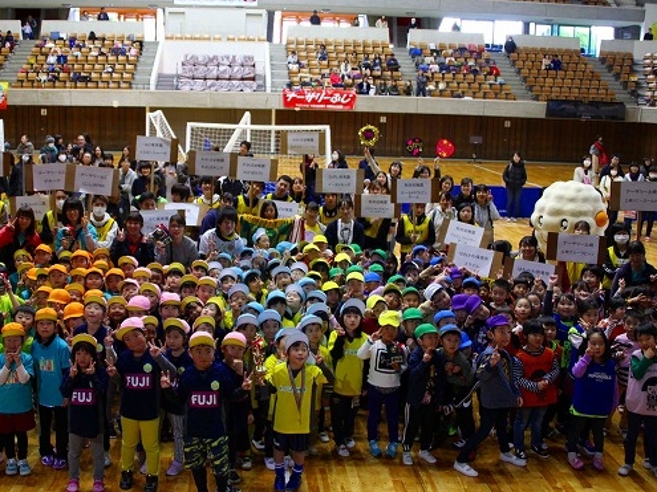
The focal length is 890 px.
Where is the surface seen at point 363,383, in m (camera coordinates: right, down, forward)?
(0.31, 1.23, 8.04)

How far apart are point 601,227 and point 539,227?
82 cm

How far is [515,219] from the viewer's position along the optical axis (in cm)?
2029

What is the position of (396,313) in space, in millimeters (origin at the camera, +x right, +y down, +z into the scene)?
(589, 593, 7882)

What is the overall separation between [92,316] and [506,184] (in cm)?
1455

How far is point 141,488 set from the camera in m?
7.26

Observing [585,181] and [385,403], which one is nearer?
[385,403]

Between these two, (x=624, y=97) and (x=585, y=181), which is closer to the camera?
(x=585, y=181)

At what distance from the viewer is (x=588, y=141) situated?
33011mm

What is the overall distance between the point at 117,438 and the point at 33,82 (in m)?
24.9

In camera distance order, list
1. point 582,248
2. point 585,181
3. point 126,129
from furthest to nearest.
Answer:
point 126,129
point 585,181
point 582,248

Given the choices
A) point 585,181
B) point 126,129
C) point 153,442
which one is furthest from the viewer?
point 126,129

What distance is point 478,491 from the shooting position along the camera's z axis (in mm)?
7570

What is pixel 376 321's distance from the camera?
830 centimetres

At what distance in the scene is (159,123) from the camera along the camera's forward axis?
21.5 m

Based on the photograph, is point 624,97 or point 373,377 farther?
point 624,97

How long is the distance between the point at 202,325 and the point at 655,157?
29182 mm

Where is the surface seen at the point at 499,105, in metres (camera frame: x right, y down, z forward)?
(5.95, -4.90, 31.53)

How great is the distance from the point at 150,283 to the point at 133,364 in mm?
1621

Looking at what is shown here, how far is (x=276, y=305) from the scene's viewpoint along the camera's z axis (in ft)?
26.7

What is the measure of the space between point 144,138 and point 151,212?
2.72 meters

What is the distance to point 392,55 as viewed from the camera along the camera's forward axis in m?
33.7

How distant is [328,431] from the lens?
857 centimetres
